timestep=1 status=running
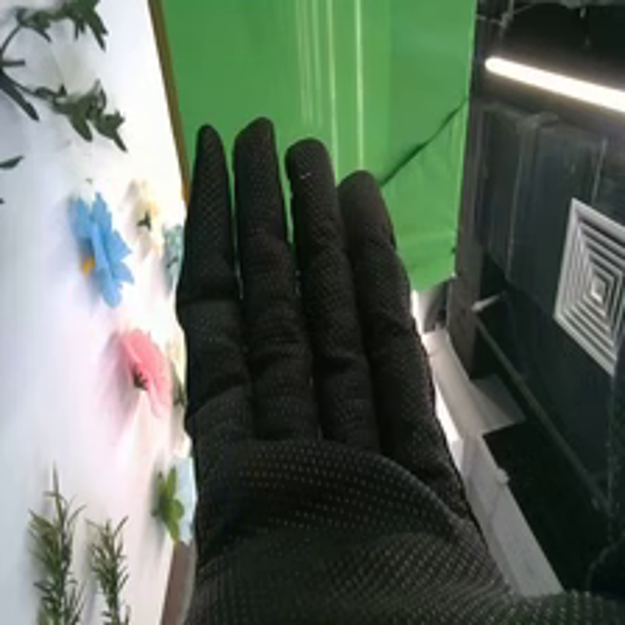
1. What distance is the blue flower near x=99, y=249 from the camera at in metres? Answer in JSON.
{"value_m": 0.22}
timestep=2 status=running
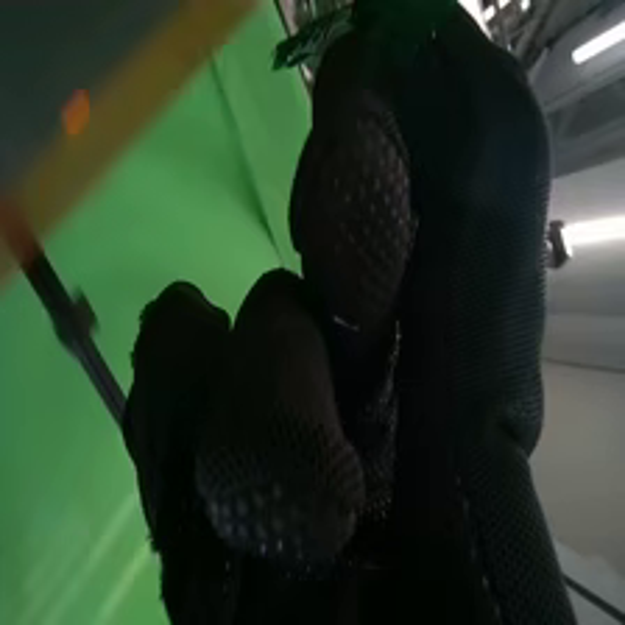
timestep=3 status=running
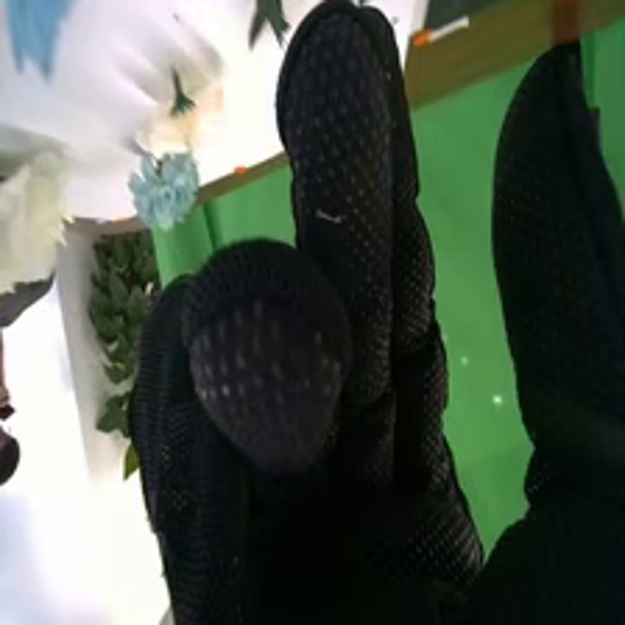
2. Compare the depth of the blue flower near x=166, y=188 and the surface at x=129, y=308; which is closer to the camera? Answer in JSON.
{"value": "blue flower near x=166, y=188"}
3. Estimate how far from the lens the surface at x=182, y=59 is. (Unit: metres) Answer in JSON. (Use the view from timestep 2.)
{"value_m": 0.36}
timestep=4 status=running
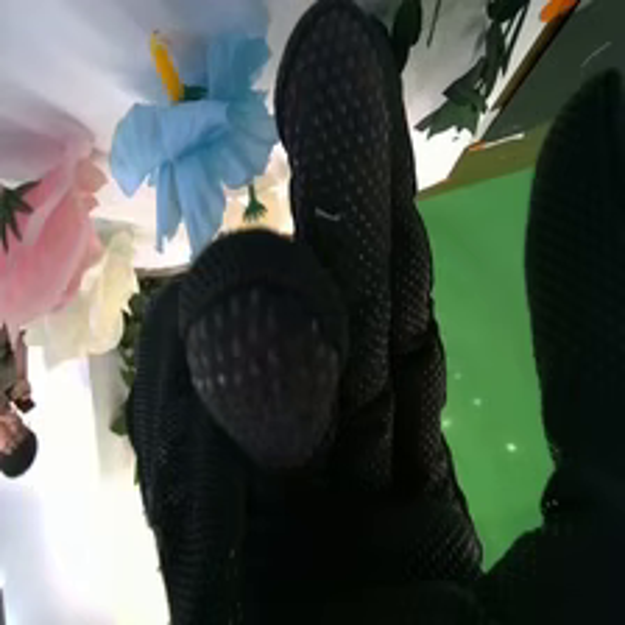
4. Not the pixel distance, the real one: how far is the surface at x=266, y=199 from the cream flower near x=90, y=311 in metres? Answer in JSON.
{"value_m": 0.11}
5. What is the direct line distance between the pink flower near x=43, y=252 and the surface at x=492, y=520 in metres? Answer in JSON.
{"value_m": 1.35}
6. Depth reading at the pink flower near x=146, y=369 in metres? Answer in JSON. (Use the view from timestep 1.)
{"value_m": 0.26}
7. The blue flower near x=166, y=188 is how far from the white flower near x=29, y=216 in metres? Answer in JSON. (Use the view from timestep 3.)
{"value_m": 0.07}
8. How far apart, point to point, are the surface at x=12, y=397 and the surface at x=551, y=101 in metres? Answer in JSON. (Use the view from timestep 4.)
{"value_m": 2.85}
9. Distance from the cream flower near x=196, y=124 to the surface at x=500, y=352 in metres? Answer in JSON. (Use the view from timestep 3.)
{"value_m": 1.23}
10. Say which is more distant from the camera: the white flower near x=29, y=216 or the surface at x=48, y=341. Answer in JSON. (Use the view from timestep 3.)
{"value": "surface at x=48, y=341"}
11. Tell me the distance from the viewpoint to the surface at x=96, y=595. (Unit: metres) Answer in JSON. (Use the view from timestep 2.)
{"value_m": 1.06}
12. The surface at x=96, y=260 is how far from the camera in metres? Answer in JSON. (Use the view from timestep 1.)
{"value_m": 0.22}
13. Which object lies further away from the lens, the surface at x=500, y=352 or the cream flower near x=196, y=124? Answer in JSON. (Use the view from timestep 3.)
{"value": "surface at x=500, y=352"}
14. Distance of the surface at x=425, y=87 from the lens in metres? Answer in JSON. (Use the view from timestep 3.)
{"value_m": 0.29}
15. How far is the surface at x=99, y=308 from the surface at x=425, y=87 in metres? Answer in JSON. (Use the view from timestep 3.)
{"value_m": 3.03}
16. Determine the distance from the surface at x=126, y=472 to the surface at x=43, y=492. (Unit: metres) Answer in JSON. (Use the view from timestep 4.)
{"value_m": 0.60}
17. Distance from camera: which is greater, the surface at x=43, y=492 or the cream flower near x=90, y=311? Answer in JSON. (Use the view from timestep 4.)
{"value": "surface at x=43, y=492"}
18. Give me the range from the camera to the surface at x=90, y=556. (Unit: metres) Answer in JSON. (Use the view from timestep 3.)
{"value_m": 2.47}
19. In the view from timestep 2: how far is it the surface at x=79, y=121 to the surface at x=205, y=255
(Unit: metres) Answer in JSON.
{"value_m": 0.92}
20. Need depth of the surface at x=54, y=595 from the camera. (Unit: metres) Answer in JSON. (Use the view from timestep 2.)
{"value_m": 1.02}
